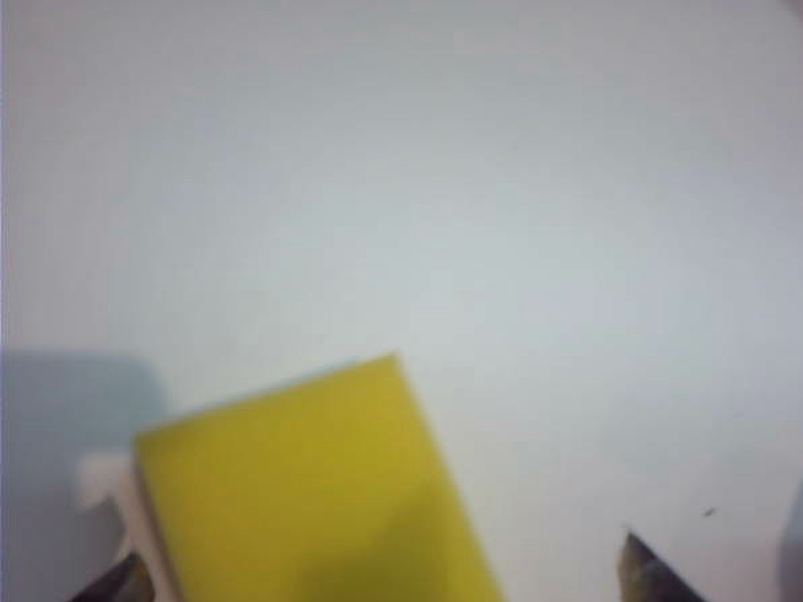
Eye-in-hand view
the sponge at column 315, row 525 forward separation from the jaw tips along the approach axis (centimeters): 4.5
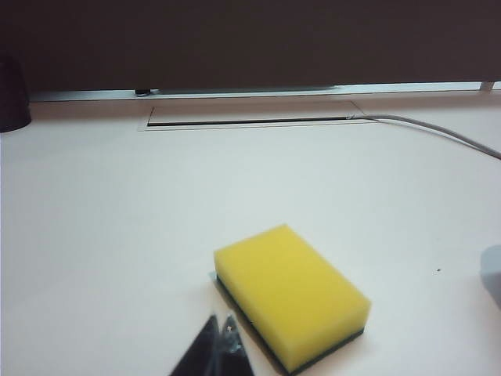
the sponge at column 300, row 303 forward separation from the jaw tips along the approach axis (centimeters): 11.0
